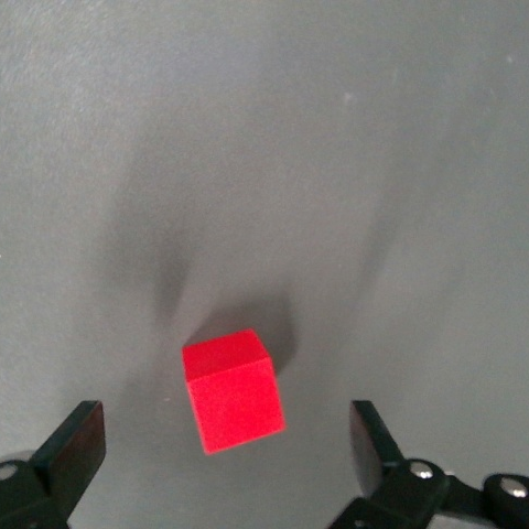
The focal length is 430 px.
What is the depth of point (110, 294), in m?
0.190
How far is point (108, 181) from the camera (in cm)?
18.1
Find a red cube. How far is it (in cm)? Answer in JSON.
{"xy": [229, 375], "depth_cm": 16.9}
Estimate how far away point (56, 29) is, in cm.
16.5
